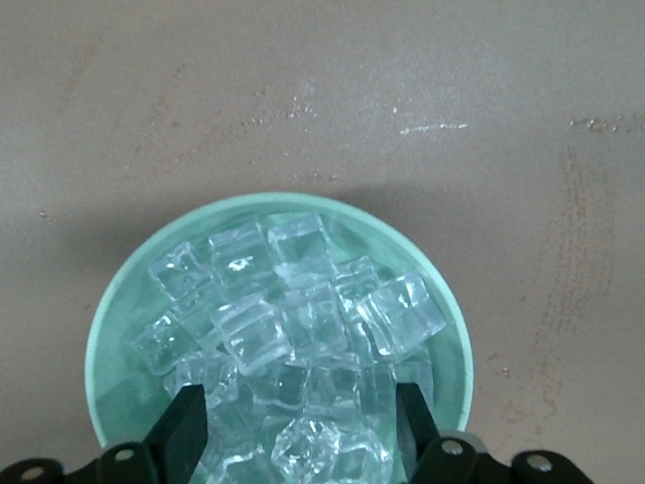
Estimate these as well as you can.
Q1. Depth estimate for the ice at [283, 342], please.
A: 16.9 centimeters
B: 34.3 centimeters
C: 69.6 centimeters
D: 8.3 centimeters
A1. A

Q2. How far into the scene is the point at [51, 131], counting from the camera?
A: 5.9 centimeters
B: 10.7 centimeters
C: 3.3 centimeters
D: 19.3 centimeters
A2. D

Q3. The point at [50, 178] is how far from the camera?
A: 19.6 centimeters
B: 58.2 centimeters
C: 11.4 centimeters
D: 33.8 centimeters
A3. A

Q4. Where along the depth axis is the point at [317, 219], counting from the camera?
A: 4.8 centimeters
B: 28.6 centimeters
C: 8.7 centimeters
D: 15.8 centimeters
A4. D

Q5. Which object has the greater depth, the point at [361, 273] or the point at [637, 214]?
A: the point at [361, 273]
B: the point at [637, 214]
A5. B

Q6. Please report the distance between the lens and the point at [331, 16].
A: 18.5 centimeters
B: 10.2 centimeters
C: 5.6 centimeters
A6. A

